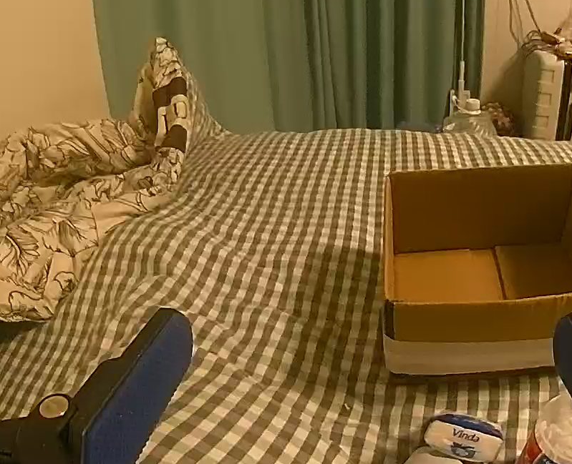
[request] nearer the camera? the checked bedspread @ (275, 272) or the spot at pixel (253, 1)
[reply] checked bedspread @ (275, 272)
[request] Give me the range from the camera to the spot at pixel (459, 2). (Unit: m) Number only.
[reply] 1.89
[request] nearer the camera? the cardboard box @ (513, 263) or the spot at pixel (403, 10)
[reply] cardboard box @ (513, 263)
[request] From the spot at pixel (138, 397), how far is the cardboard box @ (513, 263) in m? Number only.
[reply] 0.45
